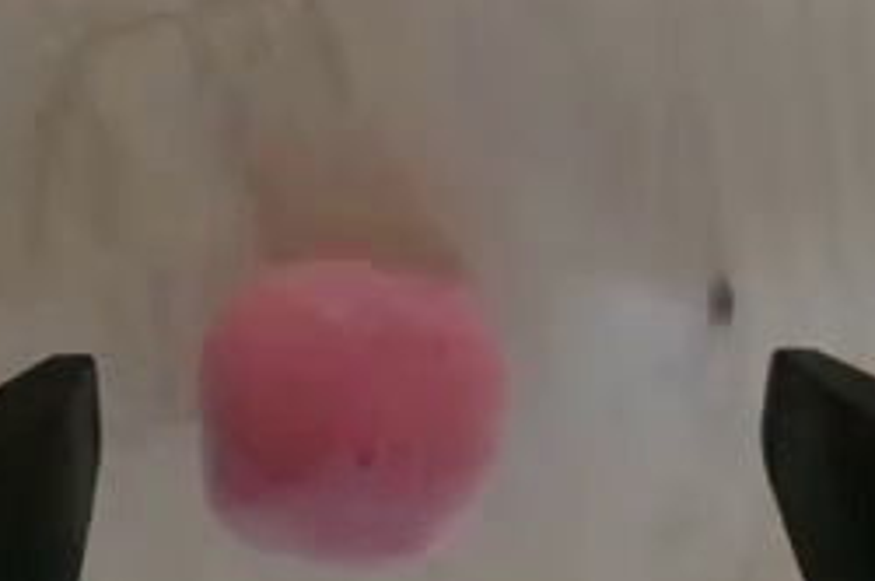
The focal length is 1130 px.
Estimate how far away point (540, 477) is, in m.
0.133
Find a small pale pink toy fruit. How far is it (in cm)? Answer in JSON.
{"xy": [351, 404], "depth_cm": 11.2}
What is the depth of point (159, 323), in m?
0.126
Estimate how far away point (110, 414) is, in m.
0.131
